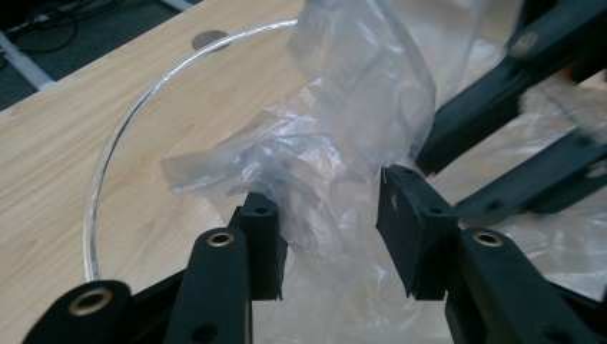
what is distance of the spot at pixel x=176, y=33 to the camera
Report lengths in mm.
413 millimeters
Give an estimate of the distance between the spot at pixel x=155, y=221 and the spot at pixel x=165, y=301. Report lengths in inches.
9 inches
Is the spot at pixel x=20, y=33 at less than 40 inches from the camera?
no
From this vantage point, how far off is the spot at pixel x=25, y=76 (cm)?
133 centimeters
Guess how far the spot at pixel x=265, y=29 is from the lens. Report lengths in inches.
16 inches
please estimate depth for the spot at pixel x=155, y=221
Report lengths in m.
0.26 meters
